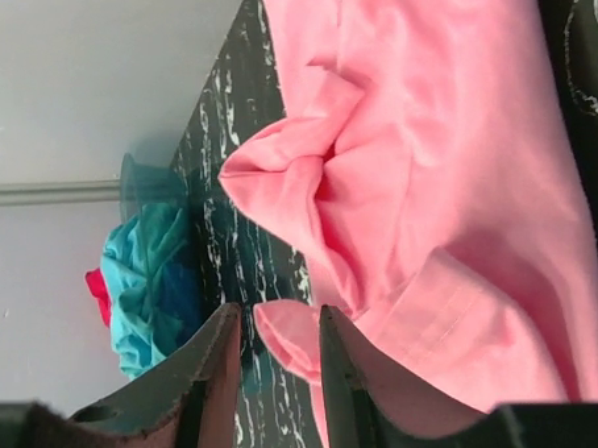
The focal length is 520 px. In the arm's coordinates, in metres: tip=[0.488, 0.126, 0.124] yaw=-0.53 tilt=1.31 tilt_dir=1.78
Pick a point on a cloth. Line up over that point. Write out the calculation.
Cloth: at (415, 171)
Spot straight below the gripper: (493, 297)
Gap right in the picture ≈ -0.061 m
Gap up in the picture ≈ 0.049 m
Picture right, in the arm's axes = (cos(yaw), sin(yaw)) = (cos(-0.53), sin(-0.53)) = (0.863, -0.506)
Picture up, in the arm's axes = (-sin(yaw), cos(yaw)) = (0.506, 0.863)
Move = gap right · picture right + gap up · picture up = -0.061 · (0.863, -0.506) + 0.049 · (0.506, 0.863) = (-0.028, 0.073) m
Target = tip + move = (0.488, 0.126) + (-0.028, 0.073) = (0.460, 0.199) m
Distance to move = √((-0.028)² + 0.073²) = 0.078 m
Lined up already (within 0.02 m)? 0.078 ≥ 0.02, so no
